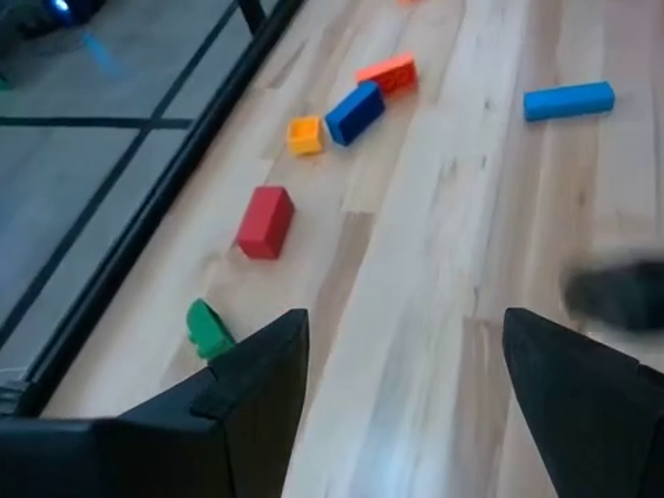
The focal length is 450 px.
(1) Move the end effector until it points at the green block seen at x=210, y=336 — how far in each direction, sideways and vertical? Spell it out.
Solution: Left one hundred twenty-five millimetres, down one hundred seventeen millimetres
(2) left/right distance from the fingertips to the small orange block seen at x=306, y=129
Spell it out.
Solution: Left seventy millimetres
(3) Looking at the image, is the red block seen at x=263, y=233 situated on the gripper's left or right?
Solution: Left
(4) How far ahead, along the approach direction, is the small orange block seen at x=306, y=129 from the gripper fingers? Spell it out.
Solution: Three hundred seventy-six millimetres
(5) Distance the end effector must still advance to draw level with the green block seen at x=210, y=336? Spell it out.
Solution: One hundred ninety-five millimetres
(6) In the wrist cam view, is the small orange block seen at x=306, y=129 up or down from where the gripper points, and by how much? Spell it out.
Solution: Up nineteen millimetres
